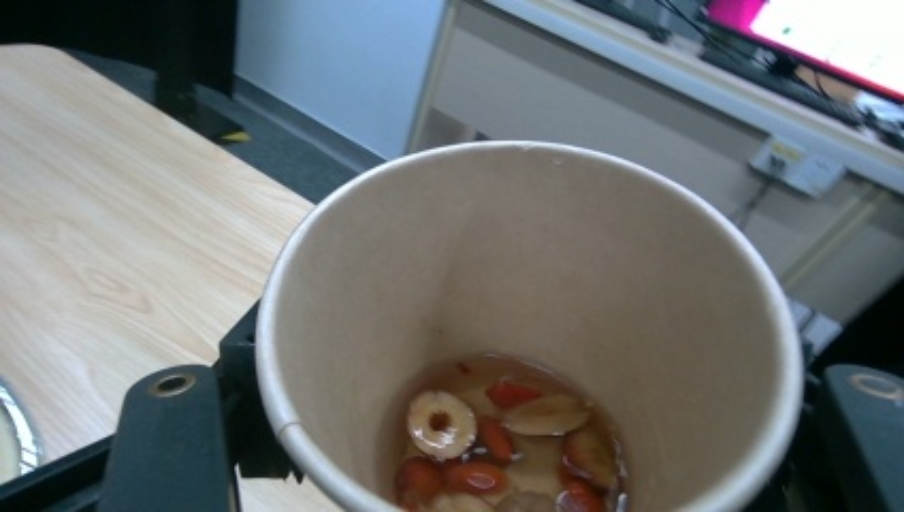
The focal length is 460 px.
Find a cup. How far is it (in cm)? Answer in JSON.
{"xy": [529, 250], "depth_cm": 11.9}
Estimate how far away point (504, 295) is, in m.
0.131
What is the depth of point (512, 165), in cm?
10.3
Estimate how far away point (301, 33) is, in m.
1.551
